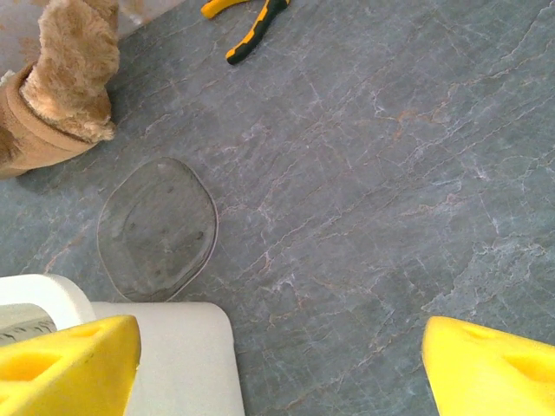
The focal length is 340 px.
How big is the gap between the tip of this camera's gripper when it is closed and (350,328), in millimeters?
205

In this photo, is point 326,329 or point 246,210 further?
point 246,210

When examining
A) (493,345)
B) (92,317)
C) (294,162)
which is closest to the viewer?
(493,345)

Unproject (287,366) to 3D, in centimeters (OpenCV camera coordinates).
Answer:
(0.6, 13.9, 29.1)

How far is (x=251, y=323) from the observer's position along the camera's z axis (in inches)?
12.17

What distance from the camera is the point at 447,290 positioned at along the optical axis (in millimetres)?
260

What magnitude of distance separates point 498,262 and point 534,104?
0.421ft

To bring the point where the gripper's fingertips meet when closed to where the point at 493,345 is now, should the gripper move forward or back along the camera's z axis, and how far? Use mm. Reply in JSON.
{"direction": "back", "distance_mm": 21}

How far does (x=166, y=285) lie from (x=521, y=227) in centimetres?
32.1

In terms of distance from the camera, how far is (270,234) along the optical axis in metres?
0.320

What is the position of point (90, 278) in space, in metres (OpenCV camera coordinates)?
(-0.219, 0.084, 0.386)

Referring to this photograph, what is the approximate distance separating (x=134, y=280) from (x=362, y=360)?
9.70 inches

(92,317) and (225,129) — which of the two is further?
(225,129)

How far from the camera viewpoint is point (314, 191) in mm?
314

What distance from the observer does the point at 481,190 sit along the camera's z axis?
0.871 feet

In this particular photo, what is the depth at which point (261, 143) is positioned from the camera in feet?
1.126

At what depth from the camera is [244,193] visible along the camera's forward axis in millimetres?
339

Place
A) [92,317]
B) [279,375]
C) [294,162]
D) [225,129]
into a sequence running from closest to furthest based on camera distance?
1. [92,317]
2. [279,375]
3. [294,162]
4. [225,129]

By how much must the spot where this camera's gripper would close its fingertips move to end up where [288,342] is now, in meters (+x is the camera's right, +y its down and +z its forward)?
(0.006, 0.085, 0.201)

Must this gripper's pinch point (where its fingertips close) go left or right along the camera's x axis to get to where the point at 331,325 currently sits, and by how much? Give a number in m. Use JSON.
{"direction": "right", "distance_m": 0.042}

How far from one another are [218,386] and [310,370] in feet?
0.248

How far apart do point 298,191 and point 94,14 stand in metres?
0.250

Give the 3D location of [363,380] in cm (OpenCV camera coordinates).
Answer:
(6.6, 13.9, 26.8)

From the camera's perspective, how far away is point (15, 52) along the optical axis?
17.24 inches

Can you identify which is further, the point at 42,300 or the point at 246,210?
the point at 246,210

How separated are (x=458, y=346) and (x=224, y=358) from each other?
0.806ft

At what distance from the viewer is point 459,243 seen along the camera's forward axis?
264 millimetres
